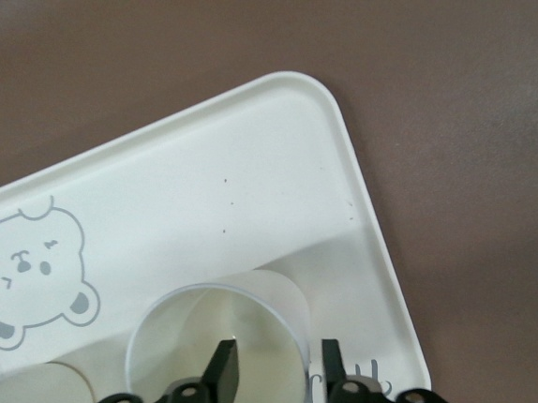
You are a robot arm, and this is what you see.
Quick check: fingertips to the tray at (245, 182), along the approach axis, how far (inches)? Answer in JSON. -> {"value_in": 2.7}
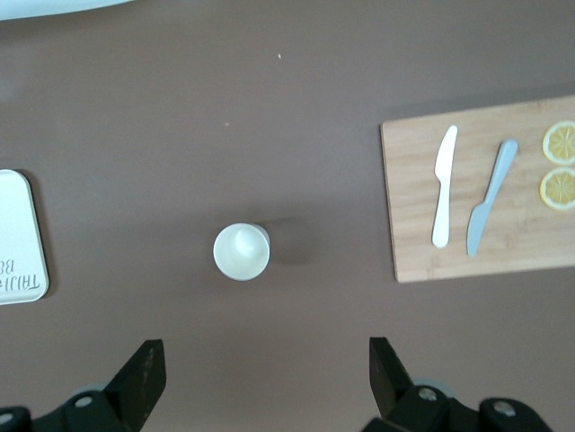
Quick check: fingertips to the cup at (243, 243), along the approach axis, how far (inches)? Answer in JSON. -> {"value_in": 14.4}
